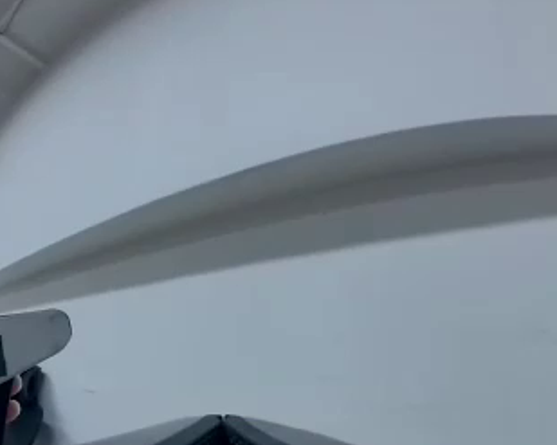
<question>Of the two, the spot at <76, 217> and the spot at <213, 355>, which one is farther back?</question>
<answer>spot at <76, 217></answer>
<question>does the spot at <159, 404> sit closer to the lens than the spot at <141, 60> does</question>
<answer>Yes</answer>
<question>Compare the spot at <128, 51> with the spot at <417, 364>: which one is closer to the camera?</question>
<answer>spot at <417, 364></answer>
